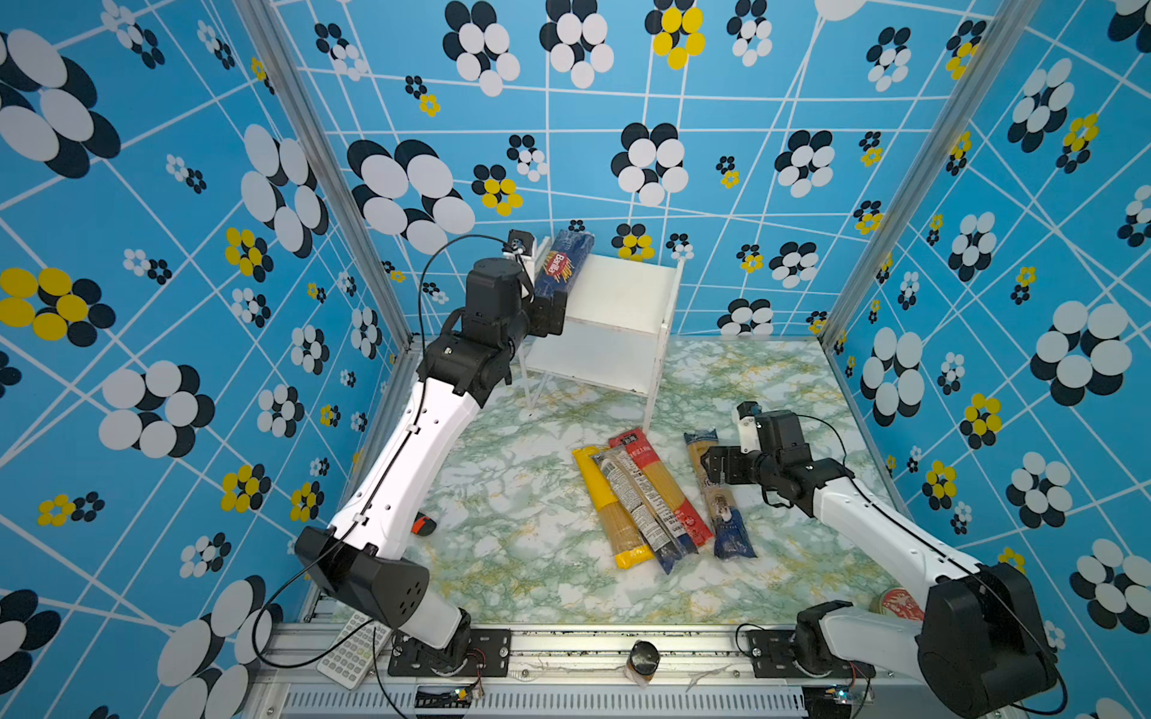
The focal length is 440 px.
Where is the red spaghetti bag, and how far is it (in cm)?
(632, 442), 97.8 cm
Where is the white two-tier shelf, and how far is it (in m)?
(612, 331), 0.788 m
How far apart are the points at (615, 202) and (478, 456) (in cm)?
64.2
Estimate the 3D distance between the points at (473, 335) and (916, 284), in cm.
93.8
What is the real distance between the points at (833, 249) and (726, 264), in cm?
24.8
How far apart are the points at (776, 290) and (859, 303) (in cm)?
21.2
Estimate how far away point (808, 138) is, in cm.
86.3
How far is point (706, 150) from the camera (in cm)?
88.7
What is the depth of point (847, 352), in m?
1.209
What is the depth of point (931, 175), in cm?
87.5
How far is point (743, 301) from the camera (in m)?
1.171
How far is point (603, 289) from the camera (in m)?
0.859
